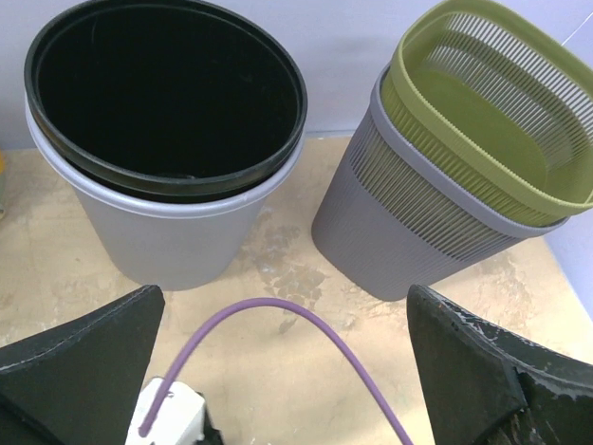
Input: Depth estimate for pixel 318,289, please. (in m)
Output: 0.623 m
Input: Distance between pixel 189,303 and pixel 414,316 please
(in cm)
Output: 47.1 cm
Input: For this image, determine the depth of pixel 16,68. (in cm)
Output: 51.3 cm
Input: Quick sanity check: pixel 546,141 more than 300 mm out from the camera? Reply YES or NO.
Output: YES
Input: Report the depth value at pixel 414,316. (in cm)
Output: 13.7 cm
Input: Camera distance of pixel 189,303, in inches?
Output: 22.1 in
